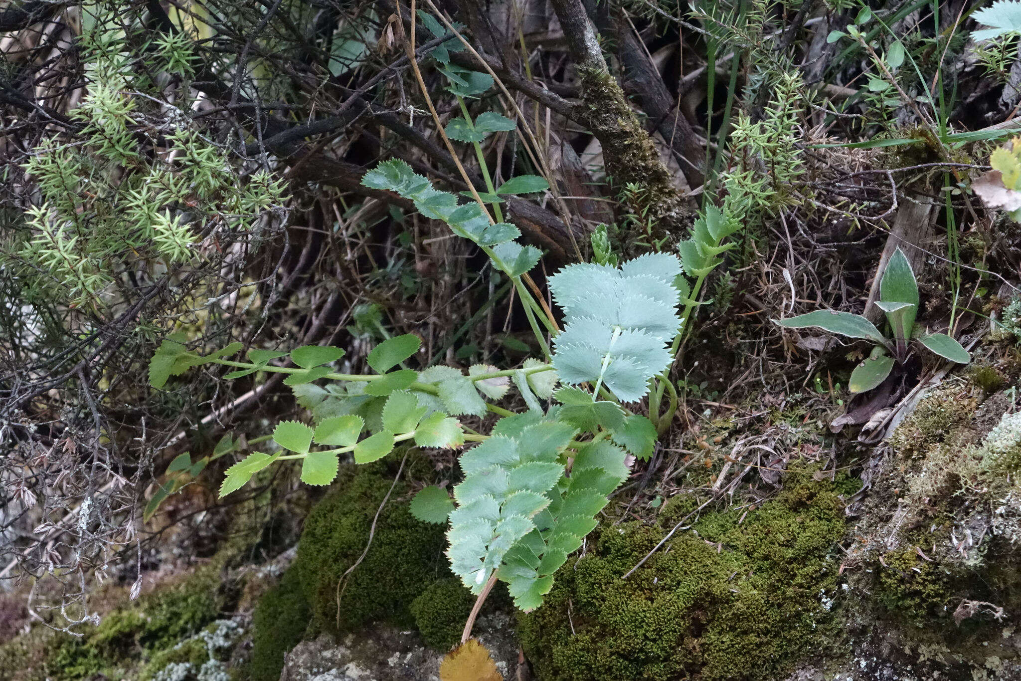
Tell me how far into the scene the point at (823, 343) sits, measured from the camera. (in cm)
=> About 55.4 cm.
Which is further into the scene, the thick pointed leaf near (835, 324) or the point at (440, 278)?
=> The point at (440, 278).
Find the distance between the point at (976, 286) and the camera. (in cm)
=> About 51.4 cm.
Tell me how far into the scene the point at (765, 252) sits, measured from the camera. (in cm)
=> About 57.6 cm.
